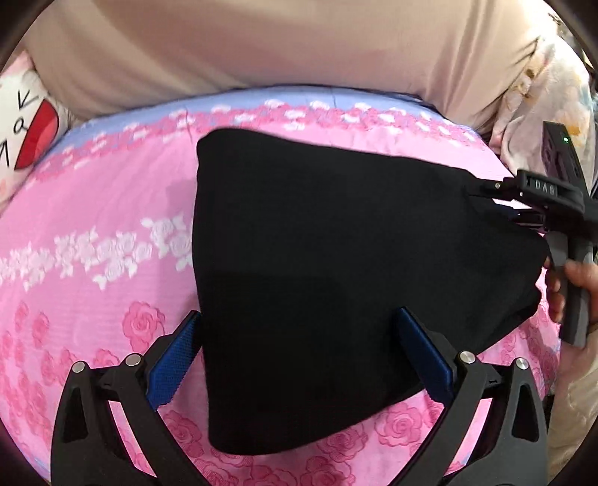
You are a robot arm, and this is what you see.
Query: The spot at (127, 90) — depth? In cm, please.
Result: about 32.0 centimeters
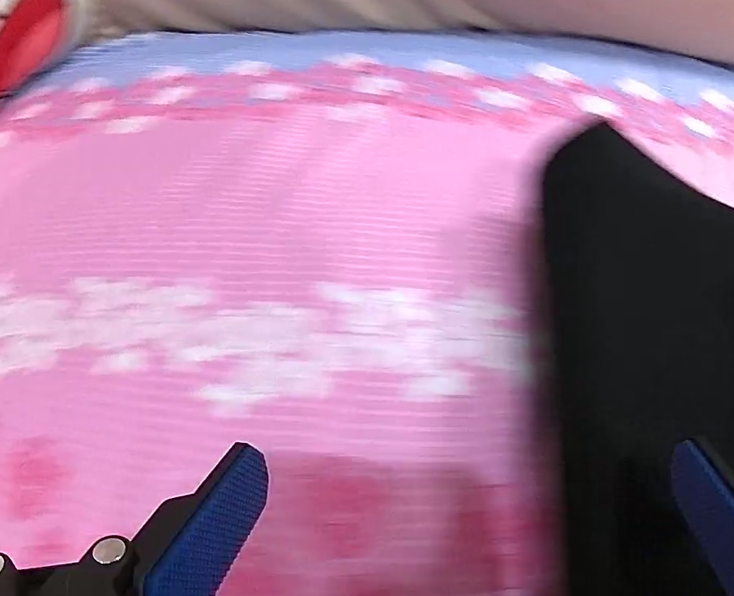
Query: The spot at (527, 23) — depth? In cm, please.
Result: about 45.4 centimeters
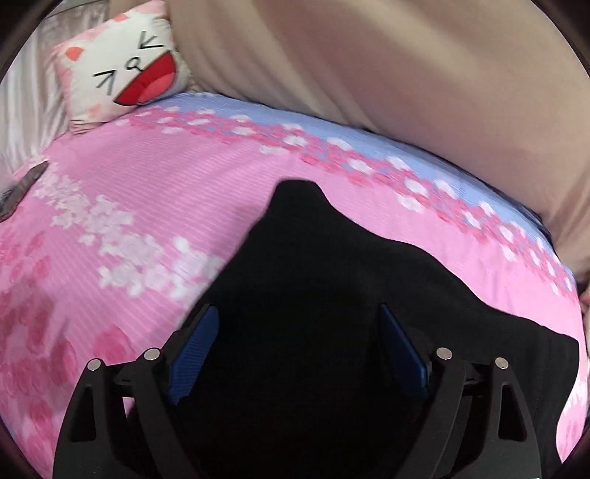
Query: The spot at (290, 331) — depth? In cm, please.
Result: about 11.2 centimeters
